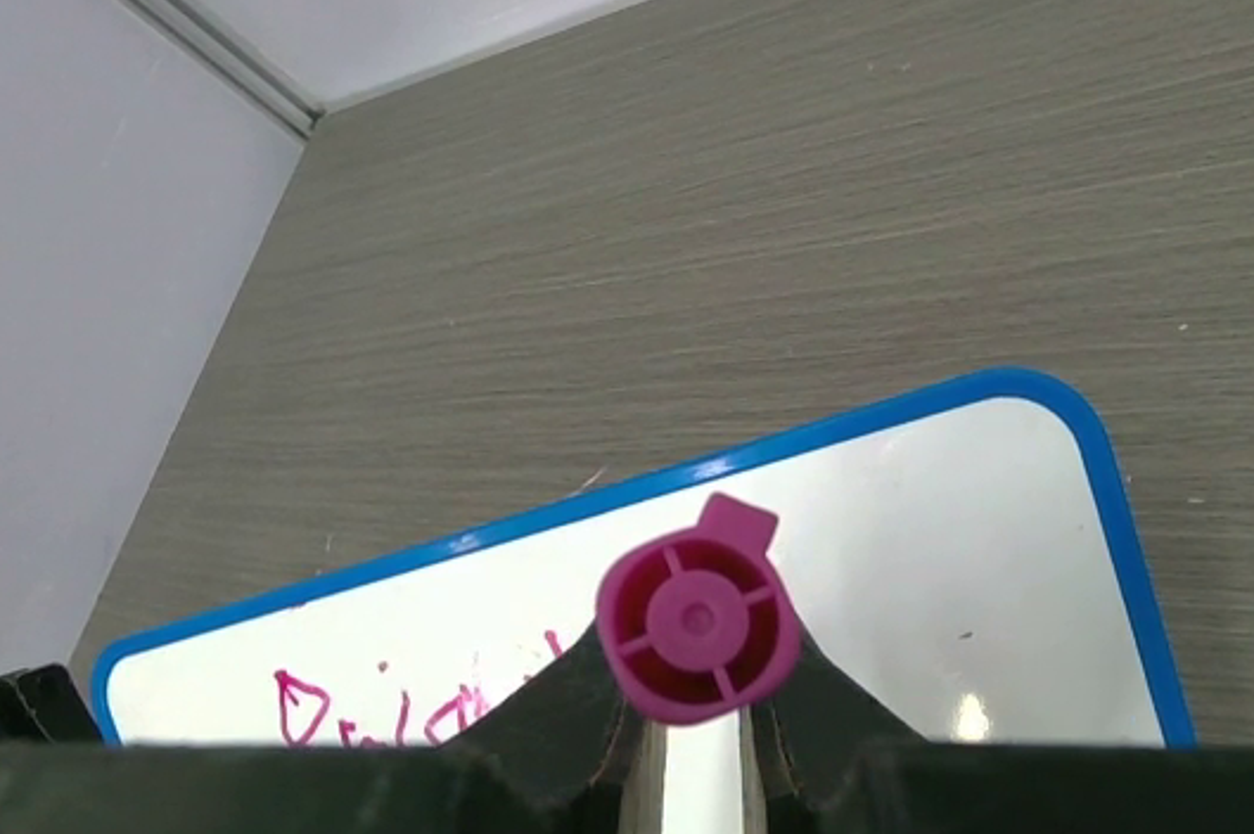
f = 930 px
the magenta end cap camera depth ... 8cm.
